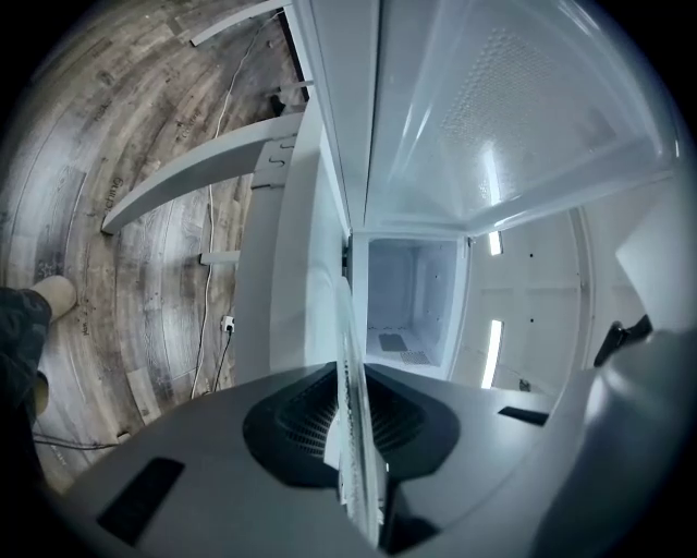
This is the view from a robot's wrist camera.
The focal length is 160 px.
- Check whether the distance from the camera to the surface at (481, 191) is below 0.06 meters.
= no
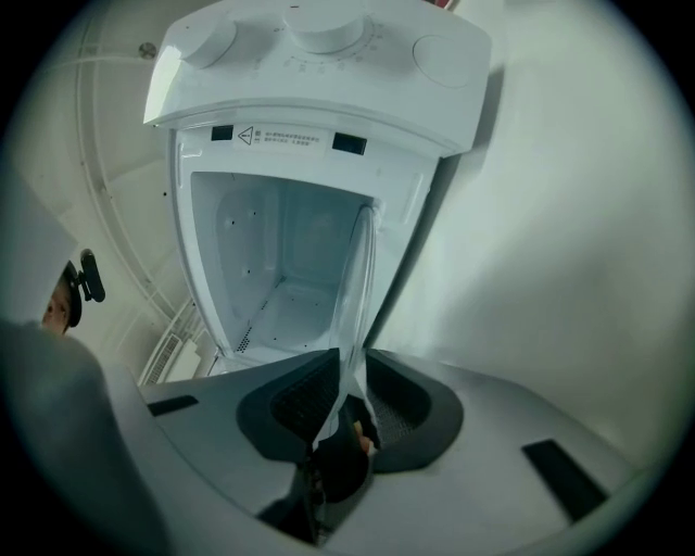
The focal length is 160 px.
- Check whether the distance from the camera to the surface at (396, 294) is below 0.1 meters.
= no
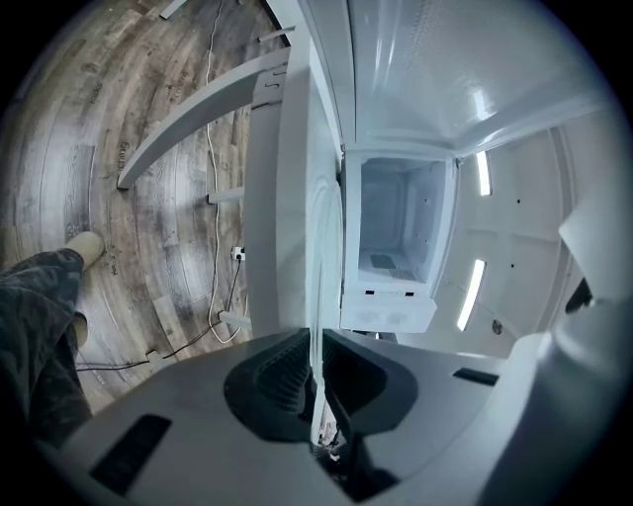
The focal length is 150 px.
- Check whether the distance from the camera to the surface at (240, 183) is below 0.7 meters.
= no
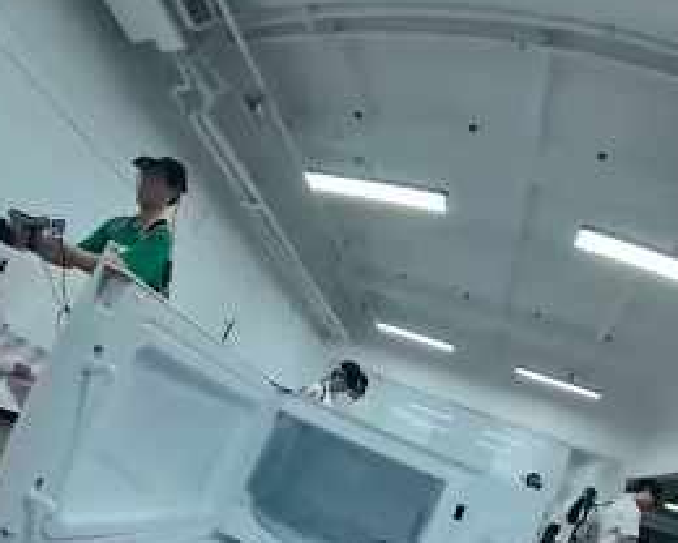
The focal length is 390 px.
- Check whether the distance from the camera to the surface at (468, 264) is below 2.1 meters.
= no
